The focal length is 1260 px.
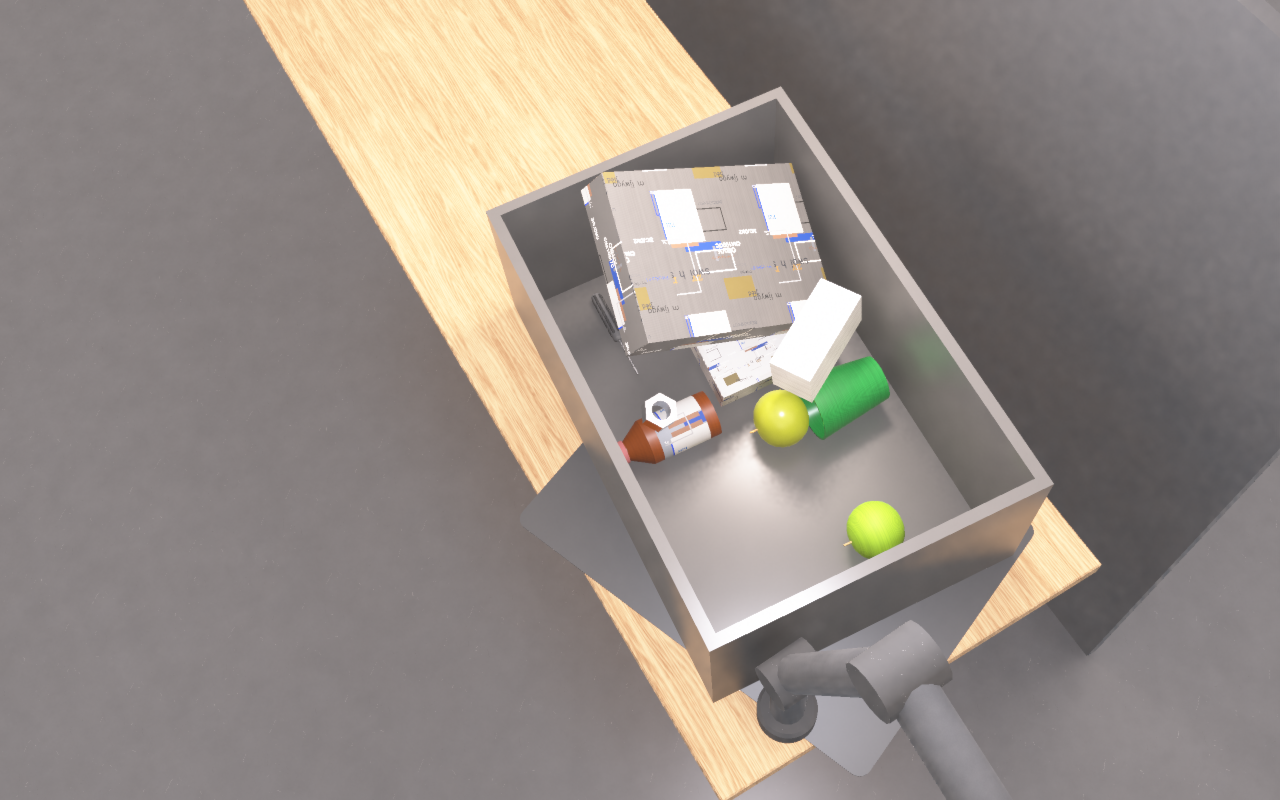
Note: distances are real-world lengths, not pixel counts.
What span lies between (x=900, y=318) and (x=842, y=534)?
0.886ft

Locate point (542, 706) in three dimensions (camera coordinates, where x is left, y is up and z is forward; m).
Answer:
(0.175, -0.549, 2.261)

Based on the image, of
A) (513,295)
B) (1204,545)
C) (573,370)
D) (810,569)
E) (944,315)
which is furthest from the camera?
(1204,545)

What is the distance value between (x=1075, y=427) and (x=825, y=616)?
2.277ft

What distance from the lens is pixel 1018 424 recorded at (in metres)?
2.02

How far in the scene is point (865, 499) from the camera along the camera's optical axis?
1548mm

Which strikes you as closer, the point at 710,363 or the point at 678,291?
the point at 678,291

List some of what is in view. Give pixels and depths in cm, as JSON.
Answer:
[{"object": "cup", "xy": [846, 396], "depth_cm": 153.1}, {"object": "screwdriver", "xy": [609, 321], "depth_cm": 167.0}]

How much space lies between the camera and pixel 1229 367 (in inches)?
56.95

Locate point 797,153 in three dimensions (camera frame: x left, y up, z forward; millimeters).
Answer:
(-197, 308, 1575)

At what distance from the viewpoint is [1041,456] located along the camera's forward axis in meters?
2.00

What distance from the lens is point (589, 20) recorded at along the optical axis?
76.12 inches

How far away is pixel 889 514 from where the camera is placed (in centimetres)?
146.8

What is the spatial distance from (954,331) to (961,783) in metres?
1.27

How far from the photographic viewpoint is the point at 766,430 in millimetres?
1542

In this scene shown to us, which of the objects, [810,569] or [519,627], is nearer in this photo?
[810,569]

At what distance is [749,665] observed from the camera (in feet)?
4.53

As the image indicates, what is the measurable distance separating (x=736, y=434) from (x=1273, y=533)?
1.27 metres
